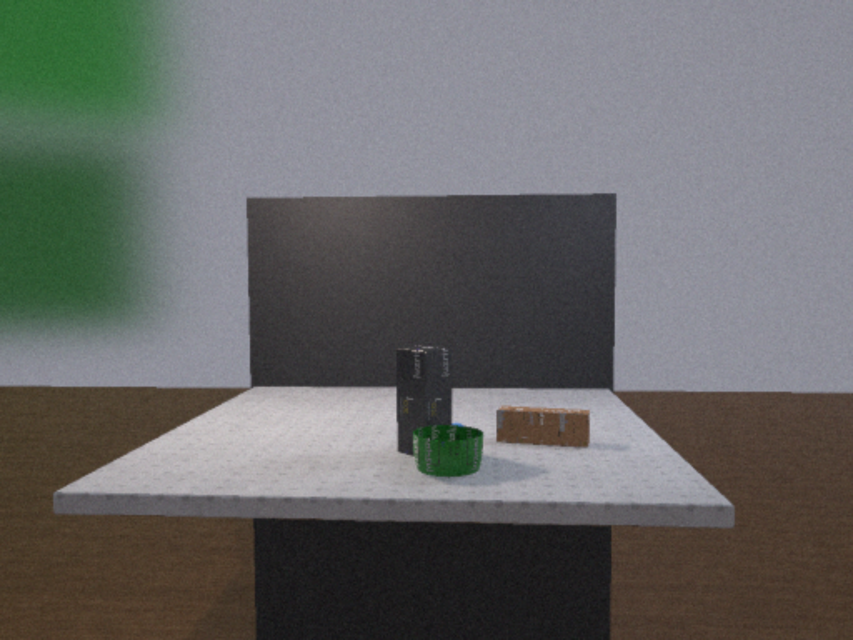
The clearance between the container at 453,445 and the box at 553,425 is 12.7cm.
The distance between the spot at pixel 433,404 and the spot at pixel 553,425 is 21.8cm.
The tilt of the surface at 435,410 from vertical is 0°.
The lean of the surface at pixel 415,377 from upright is 0°.
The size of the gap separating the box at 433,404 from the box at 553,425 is 10.6cm.
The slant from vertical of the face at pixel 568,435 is 0°.
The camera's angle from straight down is 86°.
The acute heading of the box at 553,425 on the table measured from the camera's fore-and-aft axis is 75°.
